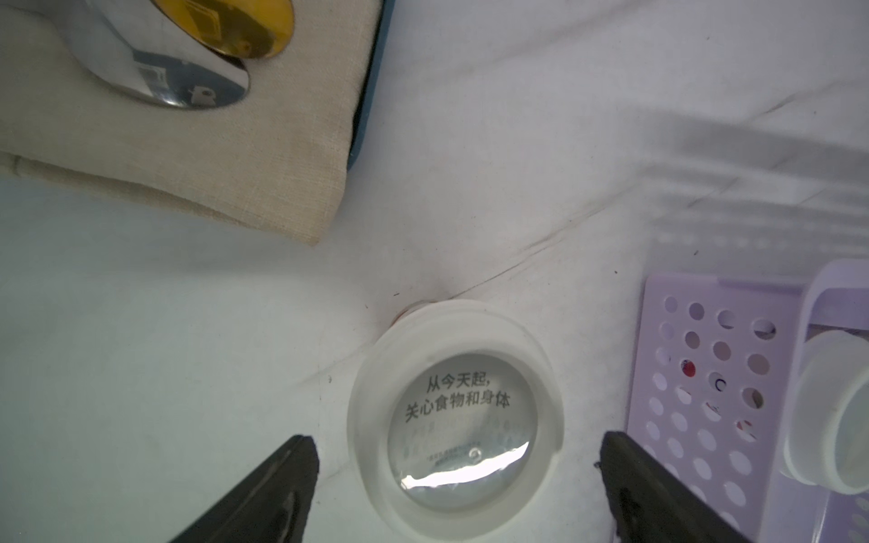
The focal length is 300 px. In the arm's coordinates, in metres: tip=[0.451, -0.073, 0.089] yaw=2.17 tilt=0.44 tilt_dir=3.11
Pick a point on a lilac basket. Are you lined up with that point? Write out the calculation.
Lilac basket: at (722, 331)
Going straight down, the gripper lands at: (444, 434)
Offset right in the picture ≈ 0.147 m
Offset up in the picture ≈ 0.016 m
Picture right, in the arm's axes = (cos(yaw), sin(yaw)) = (cos(2.17), sin(2.17)) = (-0.564, 0.826)
Picture up, in the arm's axes = (-sin(yaw), cos(yaw)) = (-0.826, -0.564)
Move = offset right * picture right + offset up * picture up = 0.147 * (-0.564, 0.826) + 0.016 * (-0.826, -0.564) = (-0.096, 0.112) m
New position = tip + move = (0.451, -0.073) + (-0.096, 0.112) = (0.355, 0.039) m
Length of the move = sqrt((-0.096)^2 + 0.112^2) = 0.148 m
Lined up (within 0.02 m)? 0.148 >= 0.02, so no
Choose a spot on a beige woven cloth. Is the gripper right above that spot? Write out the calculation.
Beige woven cloth: at (249, 163)
Going straight down, the gripper lands at: (444, 434)
Offset right in the picture ≈ -0.064 m
Offset up in the picture ≈ 0.086 m
Picture right, in the arm's axes = (cos(yaw), sin(yaw)) = (cos(2.17), sin(2.17)) = (-0.564, 0.826)
Picture up, in the arm's axes = (-sin(yaw), cos(yaw)) = (-0.826, -0.564)
Move = offset right * picture right + offset up * picture up = -0.064 * (-0.564, 0.826) + 0.086 * (-0.826, -0.564) = (-0.035, -0.101) m
New position = tip + move = (0.451, -0.073) + (-0.035, -0.101) = (0.416, -0.174) m
Length of the move = sqrt((-0.035)^2 + (-0.101)^2) = 0.107 m
Lined up (within 0.02 m)? 0.107 >= 0.02, so no
